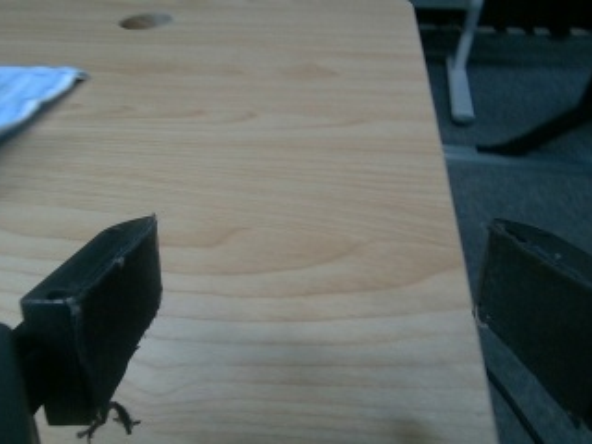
please estimate depth for the point at 271,141
about 0.226 metres
Is it the point at 91,43 or the point at 152,367 that's farther from the camera?
the point at 91,43
Estimate how far from the lens the point at 531,241 is.
about 0.080 metres
the camera and the point at 417,82 less than 0.5 metres apart? Write 1 for yes and 0 for no.
1
So how far away from us is the point at 500,132 in this picture?
about 1.351 metres
